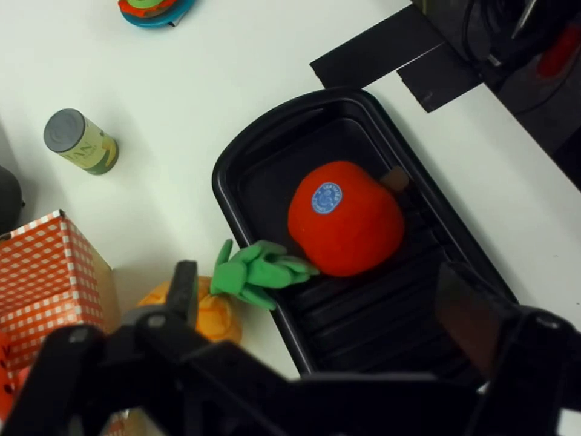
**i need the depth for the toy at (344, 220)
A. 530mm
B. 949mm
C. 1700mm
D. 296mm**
D. 296mm

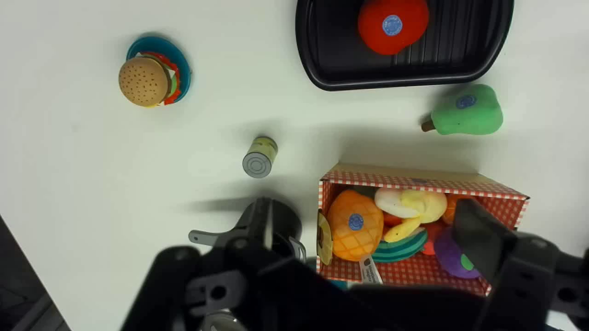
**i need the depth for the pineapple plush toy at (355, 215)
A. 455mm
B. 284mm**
A. 455mm

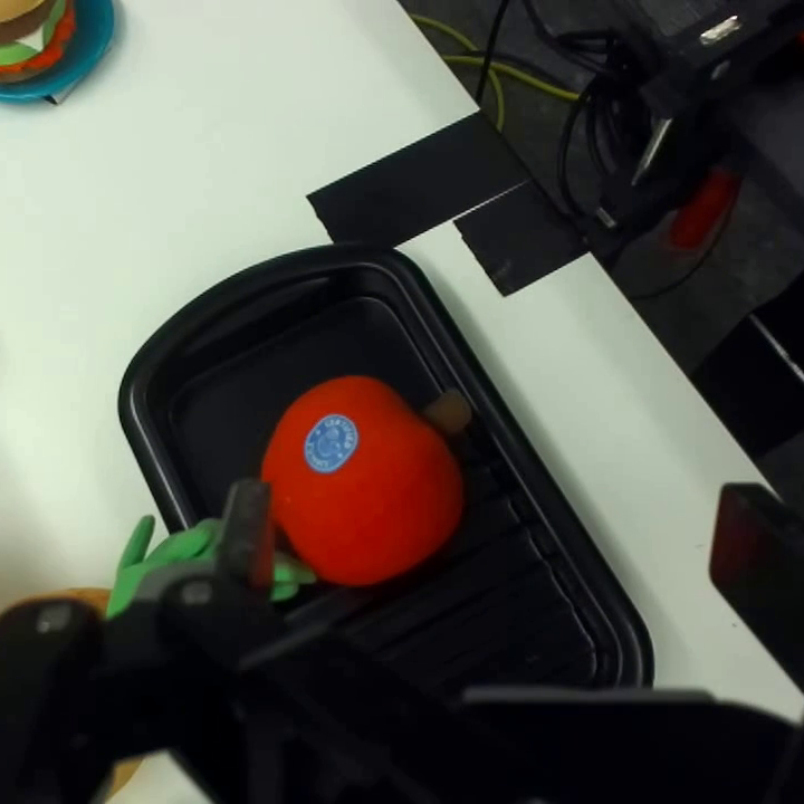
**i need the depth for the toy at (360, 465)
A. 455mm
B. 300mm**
B. 300mm

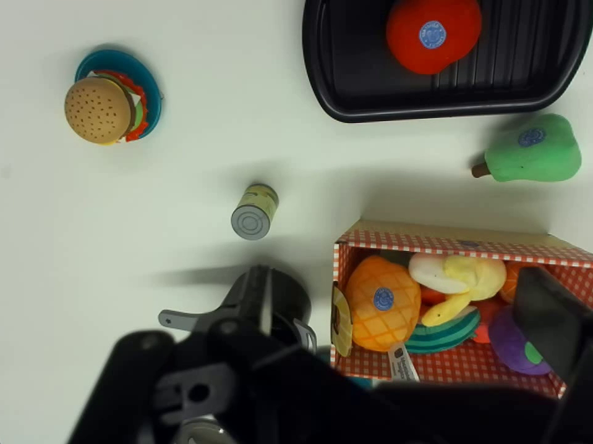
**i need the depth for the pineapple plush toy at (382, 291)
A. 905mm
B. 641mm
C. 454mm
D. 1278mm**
C. 454mm

